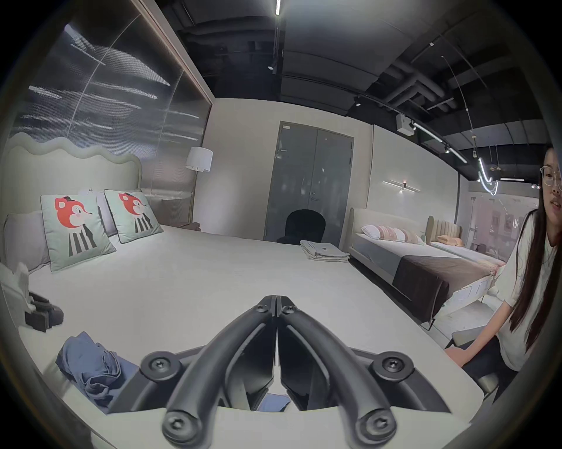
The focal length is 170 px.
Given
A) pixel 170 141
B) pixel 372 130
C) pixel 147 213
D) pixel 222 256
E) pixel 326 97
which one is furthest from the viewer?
pixel 372 130

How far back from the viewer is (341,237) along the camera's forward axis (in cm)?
308.5

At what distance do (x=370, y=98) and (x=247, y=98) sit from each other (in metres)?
2.22

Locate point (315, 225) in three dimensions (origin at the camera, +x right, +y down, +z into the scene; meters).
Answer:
(0.421, 0.005, 2.014)

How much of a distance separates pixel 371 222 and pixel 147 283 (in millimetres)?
3164

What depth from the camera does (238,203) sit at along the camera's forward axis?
285.0 cm

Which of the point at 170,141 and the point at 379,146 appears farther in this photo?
the point at 379,146

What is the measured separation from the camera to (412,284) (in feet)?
4.08

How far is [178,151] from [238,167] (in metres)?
1.07

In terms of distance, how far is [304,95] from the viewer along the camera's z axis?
2335 millimetres

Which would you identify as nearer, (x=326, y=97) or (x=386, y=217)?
(x=326, y=97)

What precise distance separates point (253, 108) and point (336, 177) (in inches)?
80.25

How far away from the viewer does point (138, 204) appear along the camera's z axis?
3.018ft

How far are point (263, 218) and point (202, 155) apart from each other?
57.88 inches

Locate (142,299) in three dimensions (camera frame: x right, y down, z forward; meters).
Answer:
(-0.441, 0.235, 0.374)

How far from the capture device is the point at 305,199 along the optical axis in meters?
2.93

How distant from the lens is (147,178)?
4.709 ft

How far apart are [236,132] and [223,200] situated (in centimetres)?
126.0

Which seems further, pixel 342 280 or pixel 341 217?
pixel 341 217

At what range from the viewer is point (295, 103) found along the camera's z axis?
102.77 inches

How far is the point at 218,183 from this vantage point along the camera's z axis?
9.104 ft

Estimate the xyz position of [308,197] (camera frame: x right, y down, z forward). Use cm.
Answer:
(49.2, -49.9, 292.1)

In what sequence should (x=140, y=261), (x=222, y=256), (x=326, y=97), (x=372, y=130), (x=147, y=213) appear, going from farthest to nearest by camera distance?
(x=372, y=130)
(x=326, y=97)
(x=147, y=213)
(x=222, y=256)
(x=140, y=261)
